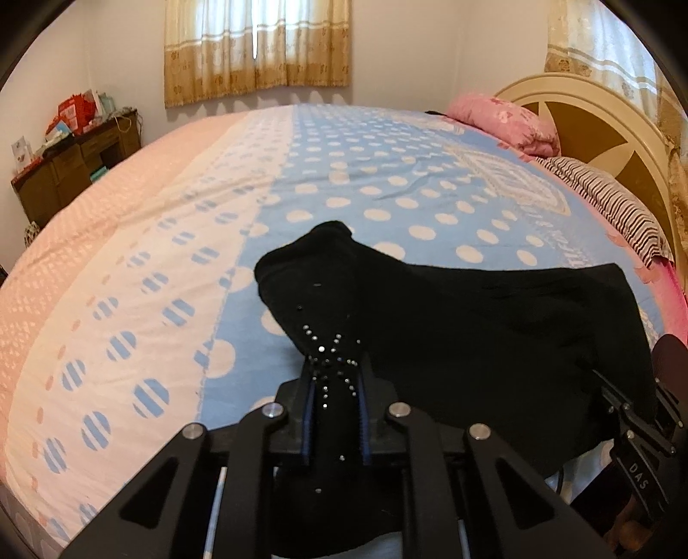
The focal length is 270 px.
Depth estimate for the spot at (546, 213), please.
Approximately 365 mm.
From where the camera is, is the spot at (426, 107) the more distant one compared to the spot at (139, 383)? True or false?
True
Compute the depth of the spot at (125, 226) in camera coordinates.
About 275 mm from the camera.
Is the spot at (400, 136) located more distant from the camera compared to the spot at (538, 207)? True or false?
True
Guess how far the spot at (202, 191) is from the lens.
335 mm or so.
